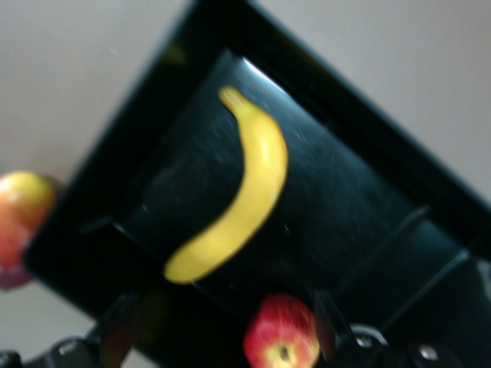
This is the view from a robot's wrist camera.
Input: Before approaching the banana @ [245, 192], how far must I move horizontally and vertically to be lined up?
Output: Shift 0 in right and 2 in up.
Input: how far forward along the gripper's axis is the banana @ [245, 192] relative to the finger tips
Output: 4 in in the pointing direction.
